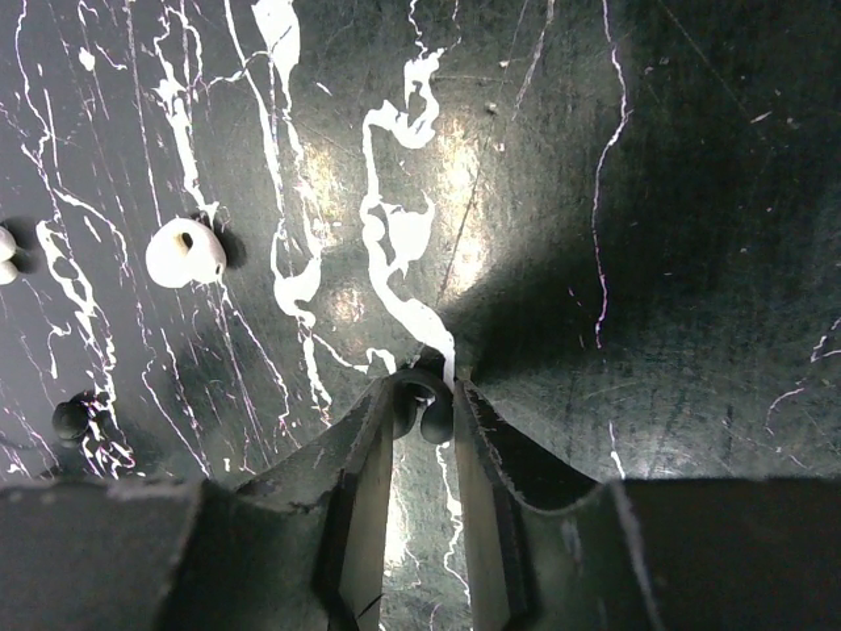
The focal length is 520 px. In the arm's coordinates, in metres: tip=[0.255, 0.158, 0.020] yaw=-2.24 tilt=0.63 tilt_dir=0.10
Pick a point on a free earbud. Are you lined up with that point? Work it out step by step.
Free earbud: pixel (185, 253)
Going straight down, the gripper lands at: (429, 377)
Offset right in the picture ≈ -0.092 m
Offset up in the picture ≈ 0.027 m
Picture right, in the arm's axes = (cos(yaw), sin(yaw)) = (cos(-2.24), sin(-2.24)) = (-0.620, -0.784)
Picture up, in the arm's axes = (-sin(yaw), cos(yaw)) = (0.784, -0.620)
Move = offset right × picture right + offset up × picture up = -0.092 × (-0.620, -0.784) + 0.027 × (0.784, -0.620) = (0.078, 0.055) m
Target = tip + move = (0.255, 0.158) + (0.078, 0.055) = (0.333, 0.213) m
Length of the move = √(0.078² + 0.055²) = 0.095 m
Lined up (within 0.02 m)? 0.095 ≥ 0.02, so no
